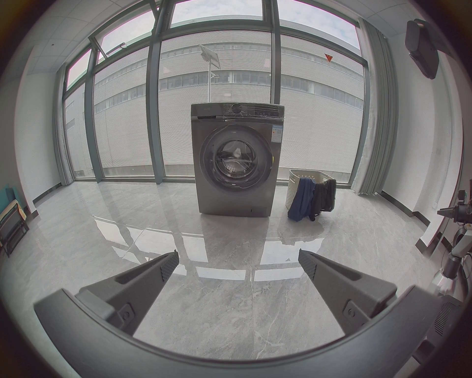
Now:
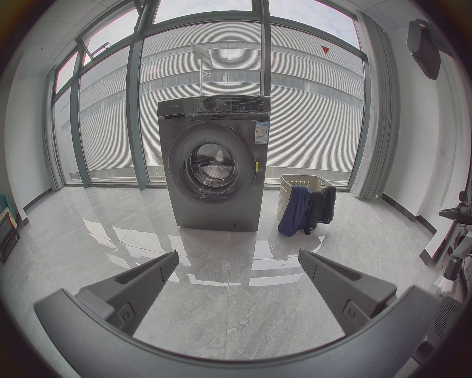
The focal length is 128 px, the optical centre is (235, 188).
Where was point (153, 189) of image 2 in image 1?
[169, 183]
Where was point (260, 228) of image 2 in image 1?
[272, 214]
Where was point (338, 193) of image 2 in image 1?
[339, 189]
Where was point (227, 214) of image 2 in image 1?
[245, 201]
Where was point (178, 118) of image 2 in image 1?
[209, 119]
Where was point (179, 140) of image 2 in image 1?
[209, 137]
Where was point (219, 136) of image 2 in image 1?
[243, 135]
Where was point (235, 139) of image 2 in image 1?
[256, 139]
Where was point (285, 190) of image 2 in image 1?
[293, 182]
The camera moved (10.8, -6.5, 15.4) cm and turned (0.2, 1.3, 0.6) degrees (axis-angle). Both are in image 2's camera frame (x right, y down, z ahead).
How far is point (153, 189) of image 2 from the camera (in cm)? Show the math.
Same point in image 1: (169, 183)
Lens distortion: too large to triangulate
Estimated depth: about 147.1 cm
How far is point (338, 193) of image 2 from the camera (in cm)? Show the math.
Same point in image 1: (339, 189)
Lens distortion: too large to triangulate
Estimated depth: about 147.4 cm
